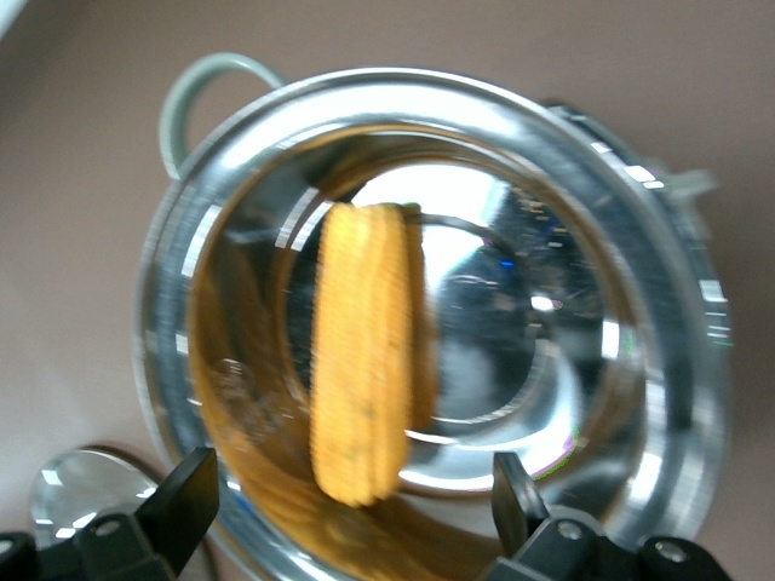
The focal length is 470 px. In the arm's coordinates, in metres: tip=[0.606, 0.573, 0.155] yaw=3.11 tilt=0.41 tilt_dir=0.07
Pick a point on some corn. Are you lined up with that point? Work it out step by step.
Corn: pixel (361, 320)
Going straight down, the gripper lands at: (447, 368)
Offset right in the picture ≈ -0.026 m
Offset up in the picture ≈ 0.038 m
Picture right, in the arm's axes = (cos(yaw), sin(yaw)) = (cos(3.11), sin(3.11)) = (-1.000, 0.032)
Picture up, in the arm's axes = (-sin(yaw), cos(yaw)) = (-0.032, -1.000)
Move = offset right * picture right + offset up * picture up = -0.026 * (-1.000, 0.032) + 0.038 * (-0.032, -1.000) = (0.025, -0.039) m
Target = tip + move = (0.606, 0.573) + (0.025, -0.039) = (0.631, 0.534) m
Length of the move = sqrt(0.025^2 + (-0.039)^2) = 0.046 m
Lined up (within 0.02 m)? 0.046 >= 0.02, so no
